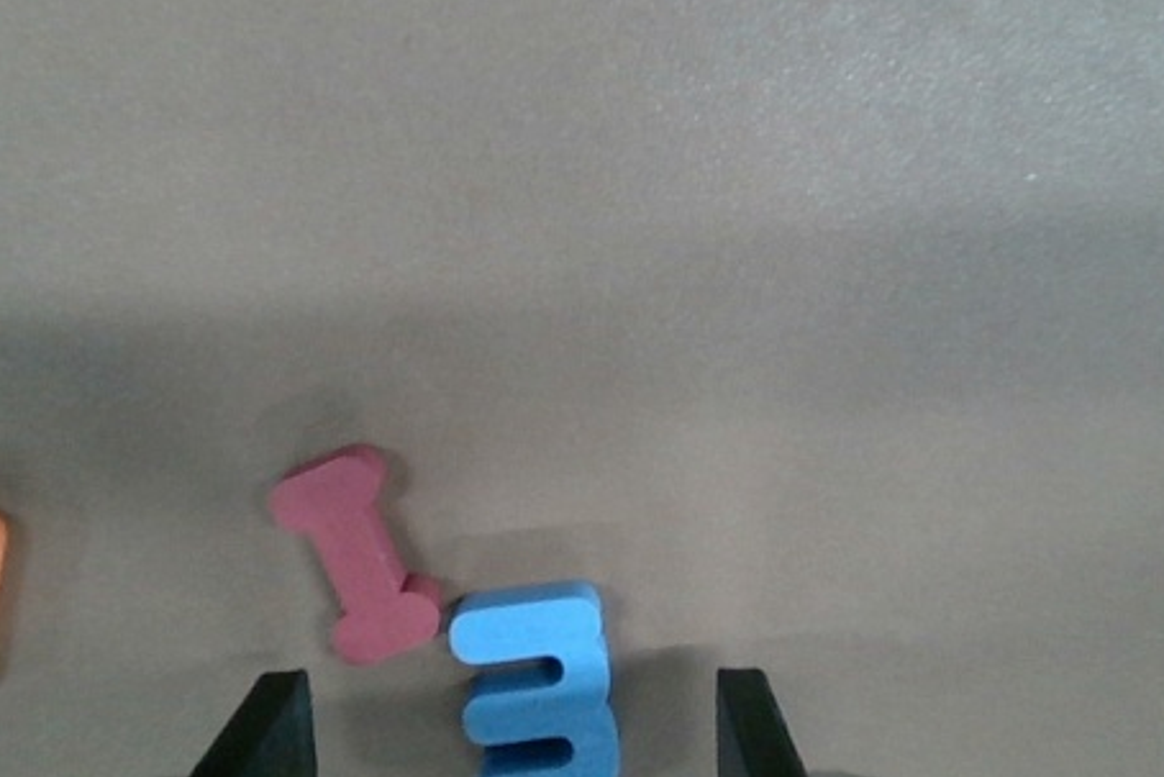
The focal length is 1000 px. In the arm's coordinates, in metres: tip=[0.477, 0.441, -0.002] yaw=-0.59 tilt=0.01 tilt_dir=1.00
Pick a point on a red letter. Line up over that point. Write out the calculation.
Red letter: at (355, 552)
Going straight down, the gripper lands at: (511, 711)
Error right in the picture: about -0.023 m
Error up in the picture: about 0.029 m
Picture right, in the arm's axes = (cos(yaw), sin(yaw)) = (cos(-0.59), sin(-0.59)) = (0.831, -0.556)
Picture up, in the arm's axes = (-sin(yaw), cos(yaw)) = (0.556, 0.831)
Move = error right * picture right + error up * picture up = -0.023 * (0.831, -0.556) + 0.029 * (0.556, 0.831) = (-0.003, 0.037) m
Goal = tip + move = (0.477, 0.441) + (-0.003, 0.037) = (0.474, 0.478) m
Length of the move = sqrt((-0.003)^2 + 0.037^2) = 0.037 m
Lined up before the move (within 0.02 m)? 0.037 >= 0.02, so no
